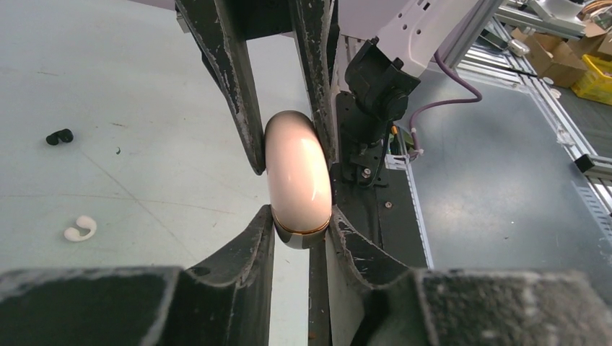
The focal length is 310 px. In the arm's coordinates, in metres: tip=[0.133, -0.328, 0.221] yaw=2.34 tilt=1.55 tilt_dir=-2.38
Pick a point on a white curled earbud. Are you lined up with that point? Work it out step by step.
White curled earbud: pixel (86, 223)
Going straight down, the gripper lands at: (303, 210)
Error right in the image ≈ -0.189 m
Error up in the image ≈ 0.080 m, after correcting for the viewing angle (in raw pixels, the point is below the landing spot)
Image right, in the arm's axes = (cos(yaw), sin(yaw)) = (cos(2.34), sin(2.34)) = (-0.696, 0.718)
Image up, in the arm's axes = (-sin(yaw), cos(yaw)) = (-0.718, -0.696)
Move = error right * image right + error up * image up = -0.189 * (-0.696, 0.718) + 0.080 * (-0.718, -0.696) = (0.074, -0.191) m
Goal = tip + move = (0.133, -0.328) + (0.074, -0.191) = (0.207, -0.519) m
Length of the move = sqrt(0.074^2 + (-0.191)^2) = 0.205 m
Lined up (within 0.02 m)? 0.205 >= 0.02, so no
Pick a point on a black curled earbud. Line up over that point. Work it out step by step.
Black curled earbud: pixel (62, 135)
Going straight down, the gripper lands at: (303, 210)
Error right in the image ≈ -0.259 m
Error up in the image ≈ 0.191 m
Image right, in the arm's axes = (cos(yaw), sin(yaw)) = (cos(2.34), sin(2.34)) = (-0.696, 0.718)
Image up, in the arm's axes = (-sin(yaw), cos(yaw)) = (-0.718, -0.696)
Move = error right * image right + error up * image up = -0.259 * (-0.696, 0.718) + 0.191 * (-0.718, -0.696) = (0.043, -0.319) m
Goal = tip + move = (0.133, -0.328) + (0.043, -0.319) = (0.176, -0.647) m
Length of the move = sqrt(0.043^2 + (-0.319)^2) = 0.322 m
Lined up before the move (within 0.02 m)? 0.322 >= 0.02, so no
